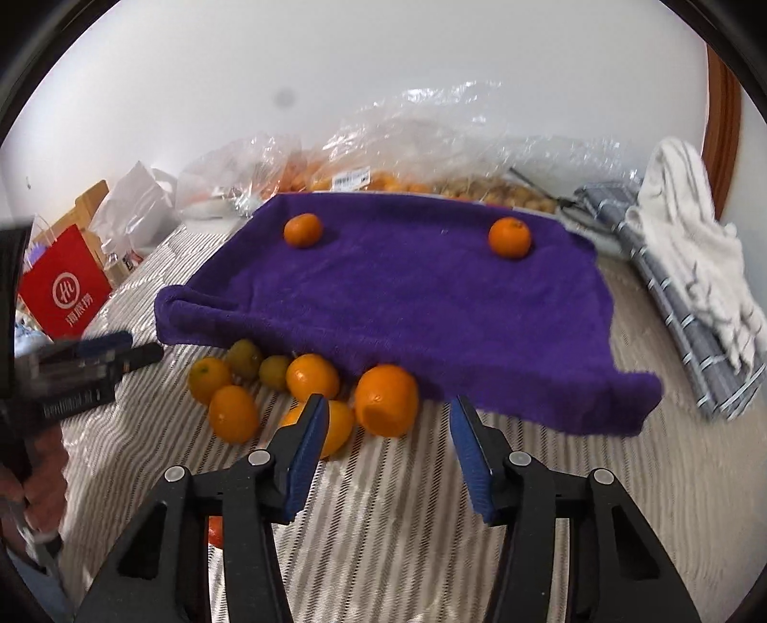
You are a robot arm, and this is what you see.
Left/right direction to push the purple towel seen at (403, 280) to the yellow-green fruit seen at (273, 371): left.
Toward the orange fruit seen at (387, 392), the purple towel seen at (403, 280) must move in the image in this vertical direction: down.
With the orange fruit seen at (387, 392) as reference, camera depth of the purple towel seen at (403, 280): farther.
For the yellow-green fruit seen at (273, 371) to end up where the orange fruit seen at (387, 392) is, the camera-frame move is 0.072 metres to the right, 0.005 metres down and 0.029 metres back.
